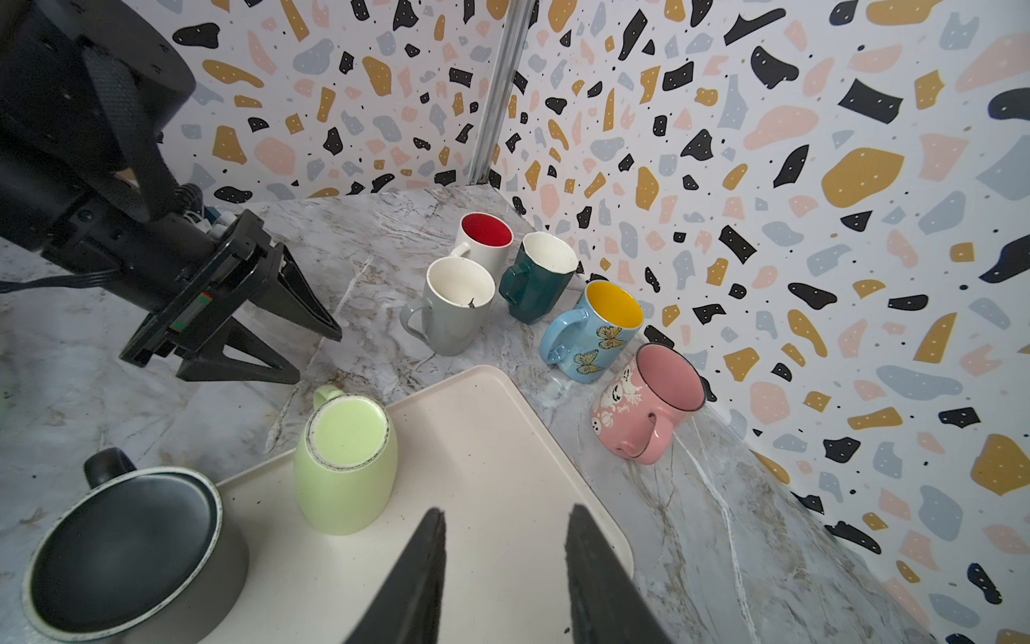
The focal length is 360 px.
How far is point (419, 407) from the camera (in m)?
0.411
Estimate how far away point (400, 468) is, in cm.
36.1
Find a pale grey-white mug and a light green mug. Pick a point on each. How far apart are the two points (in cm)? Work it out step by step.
Pale grey-white mug: pixel (459, 291), depth ≈ 45.1 cm
Light green mug: pixel (345, 457), depth ≈ 25.4 cm
Difference in the image plane ≈ 13.4 cm
Depth difference = 45.1 - 25.4 = 19.7 cm
Total distance = √(difference in the image plane² + depth difference²) = √(13.4² + 19.7²) = 23.8 cm
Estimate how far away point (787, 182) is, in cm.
45.7
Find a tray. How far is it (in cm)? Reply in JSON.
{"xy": [484, 463], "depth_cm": 39.1}
